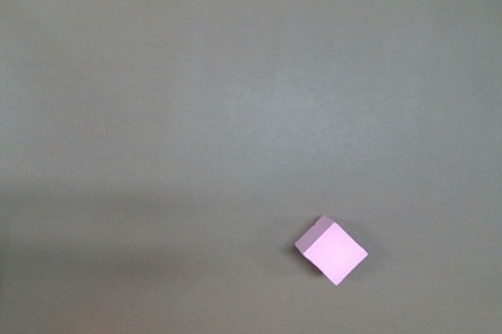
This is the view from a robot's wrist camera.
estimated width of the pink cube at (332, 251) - 76 millimetres.
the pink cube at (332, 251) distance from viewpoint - 570 millimetres.
